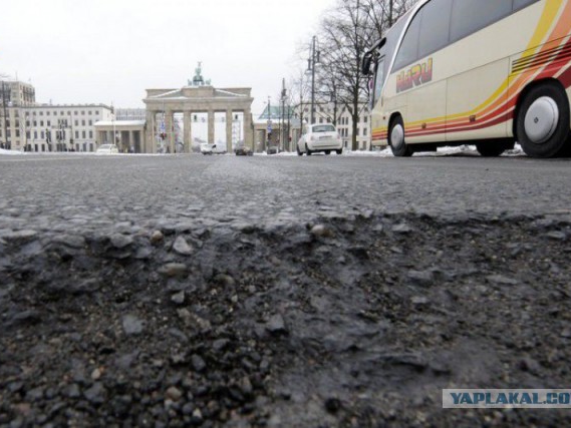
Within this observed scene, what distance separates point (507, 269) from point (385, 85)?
12.2 meters

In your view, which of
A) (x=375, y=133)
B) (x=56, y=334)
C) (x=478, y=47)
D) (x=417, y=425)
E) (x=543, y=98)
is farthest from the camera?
(x=375, y=133)

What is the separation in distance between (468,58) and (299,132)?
151ft

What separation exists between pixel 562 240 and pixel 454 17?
923cm

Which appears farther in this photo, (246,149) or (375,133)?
(246,149)

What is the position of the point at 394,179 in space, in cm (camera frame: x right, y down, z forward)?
(77, -24, 316)

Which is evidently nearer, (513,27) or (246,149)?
(513,27)

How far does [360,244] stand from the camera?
3.92ft

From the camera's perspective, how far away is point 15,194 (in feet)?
7.06

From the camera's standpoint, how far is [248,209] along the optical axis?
5.24 feet

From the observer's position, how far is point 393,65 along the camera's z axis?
11.9m

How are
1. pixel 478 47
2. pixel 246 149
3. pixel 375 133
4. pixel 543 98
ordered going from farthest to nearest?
pixel 246 149, pixel 375 133, pixel 478 47, pixel 543 98

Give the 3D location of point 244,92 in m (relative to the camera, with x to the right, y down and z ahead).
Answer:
(-6.66, -19.67, 73.48)

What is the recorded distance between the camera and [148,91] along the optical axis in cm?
7402

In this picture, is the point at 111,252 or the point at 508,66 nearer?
the point at 111,252

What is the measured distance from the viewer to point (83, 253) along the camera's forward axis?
1014mm

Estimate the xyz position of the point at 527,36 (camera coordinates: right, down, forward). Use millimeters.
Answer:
(3825, -2809, 7109)

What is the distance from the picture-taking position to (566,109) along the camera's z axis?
6.51 meters

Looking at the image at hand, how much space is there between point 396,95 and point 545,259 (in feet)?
37.5

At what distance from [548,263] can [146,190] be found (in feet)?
6.20

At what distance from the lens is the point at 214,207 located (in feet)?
5.44

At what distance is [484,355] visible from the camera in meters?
0.79

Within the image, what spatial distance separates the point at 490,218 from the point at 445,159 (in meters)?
7.77
